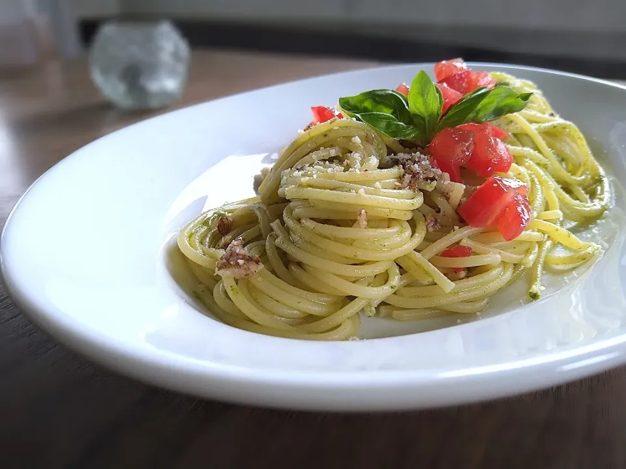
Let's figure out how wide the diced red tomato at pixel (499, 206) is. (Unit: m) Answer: roughly 0.021 meters
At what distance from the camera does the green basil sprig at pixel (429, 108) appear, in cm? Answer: roughly 28.0 centimeters
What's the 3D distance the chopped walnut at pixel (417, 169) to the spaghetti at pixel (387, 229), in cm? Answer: roughly 2.1 centimeters
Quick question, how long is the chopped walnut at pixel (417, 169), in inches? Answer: roughly 0.7 inches
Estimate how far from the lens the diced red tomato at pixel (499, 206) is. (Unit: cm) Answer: roughly 27.8 centimeters
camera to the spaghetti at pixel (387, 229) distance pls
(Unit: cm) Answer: roughly 27.5 centimeters
